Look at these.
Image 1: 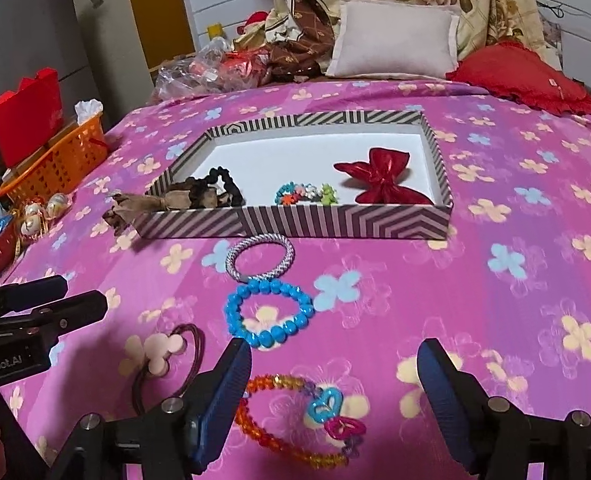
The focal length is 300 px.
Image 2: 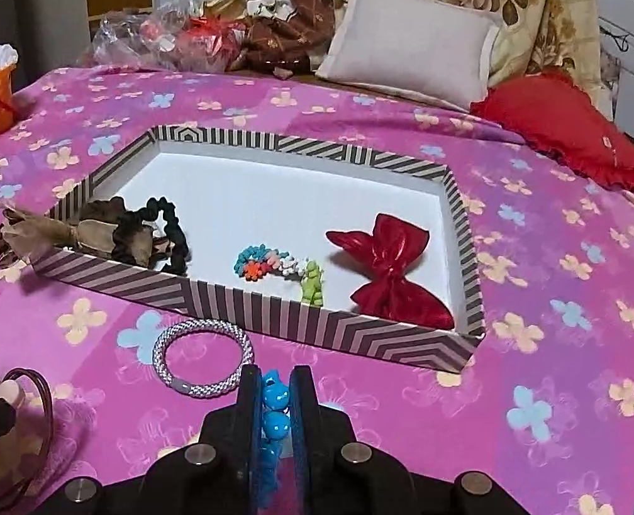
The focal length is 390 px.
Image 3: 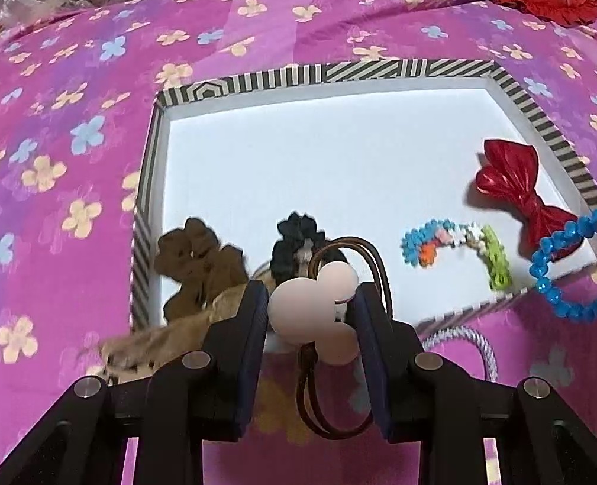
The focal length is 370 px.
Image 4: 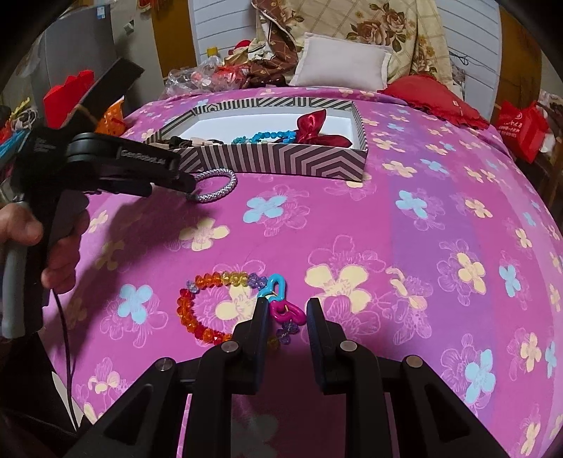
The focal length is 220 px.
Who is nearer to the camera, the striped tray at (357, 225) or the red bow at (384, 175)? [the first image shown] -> the striped tray
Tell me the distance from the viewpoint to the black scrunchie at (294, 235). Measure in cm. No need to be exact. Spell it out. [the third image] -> twenty centimetres
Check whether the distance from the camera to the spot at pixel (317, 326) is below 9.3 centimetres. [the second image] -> no
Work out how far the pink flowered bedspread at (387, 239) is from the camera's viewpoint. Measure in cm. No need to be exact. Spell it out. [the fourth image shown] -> sixteen centimetres
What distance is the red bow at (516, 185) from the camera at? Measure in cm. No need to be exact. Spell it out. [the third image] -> twenty-three centimetres
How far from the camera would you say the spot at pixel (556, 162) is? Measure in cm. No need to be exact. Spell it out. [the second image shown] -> fifty-eight centimetres
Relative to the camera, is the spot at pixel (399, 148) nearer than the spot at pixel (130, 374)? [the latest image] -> no
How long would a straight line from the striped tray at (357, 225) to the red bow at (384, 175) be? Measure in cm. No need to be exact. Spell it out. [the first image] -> eight centimetres
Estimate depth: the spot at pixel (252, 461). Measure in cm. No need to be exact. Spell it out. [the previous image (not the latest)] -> seventeen centimetres
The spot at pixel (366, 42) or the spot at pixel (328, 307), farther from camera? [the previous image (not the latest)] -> the spot at pixel (366, 42)
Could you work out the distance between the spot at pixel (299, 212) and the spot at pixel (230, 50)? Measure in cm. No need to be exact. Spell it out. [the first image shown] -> one hundred five centimetres
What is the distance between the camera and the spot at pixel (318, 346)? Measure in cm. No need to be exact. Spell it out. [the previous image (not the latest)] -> twelve centimetres
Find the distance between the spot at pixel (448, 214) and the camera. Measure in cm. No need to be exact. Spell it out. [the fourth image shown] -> eighteen centimetres
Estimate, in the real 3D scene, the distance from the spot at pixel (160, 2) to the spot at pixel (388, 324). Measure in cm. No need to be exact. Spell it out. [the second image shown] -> one hundred forty-two centimetres
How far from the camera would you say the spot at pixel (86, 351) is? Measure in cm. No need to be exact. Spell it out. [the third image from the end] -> twenty-one centimetres
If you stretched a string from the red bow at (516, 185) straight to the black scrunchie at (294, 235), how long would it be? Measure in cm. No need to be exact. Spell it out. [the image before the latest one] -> seventeen centimetres
